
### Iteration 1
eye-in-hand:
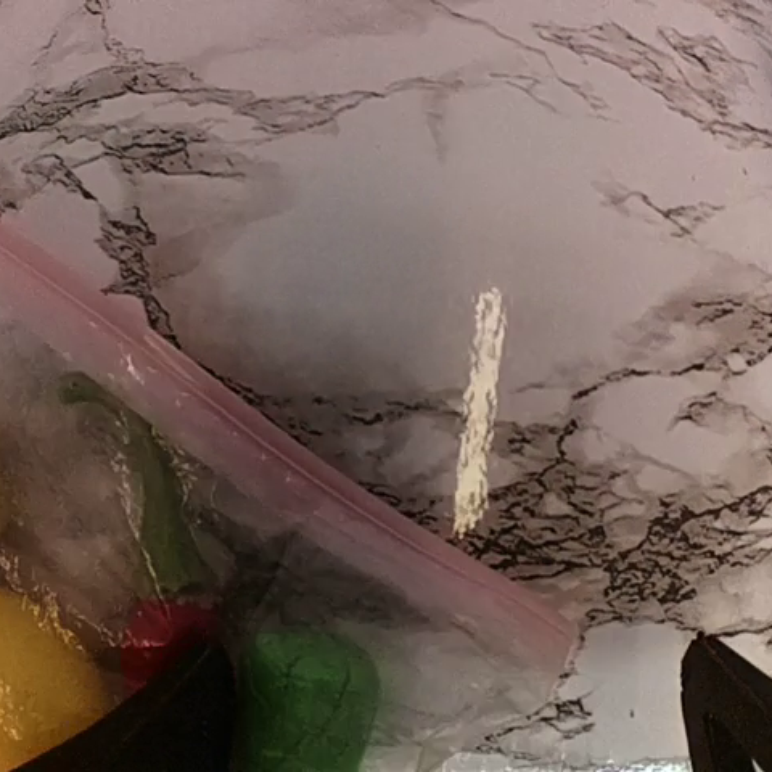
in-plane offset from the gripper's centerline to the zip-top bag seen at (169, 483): left 6.7 centimeters, then up 2.2 centimeters
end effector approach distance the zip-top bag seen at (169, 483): 3.2 centimeters

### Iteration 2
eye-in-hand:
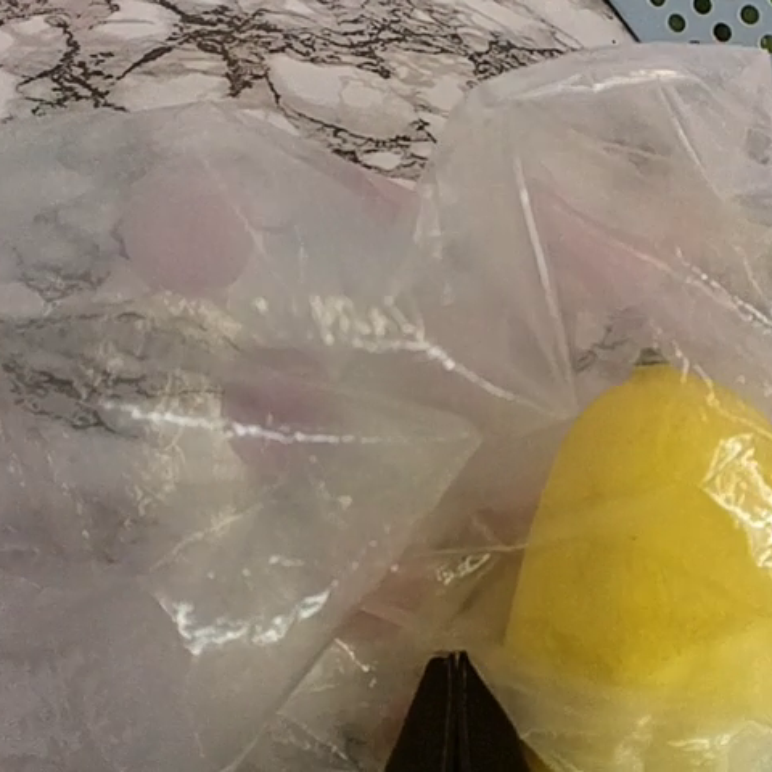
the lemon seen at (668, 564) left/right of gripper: right
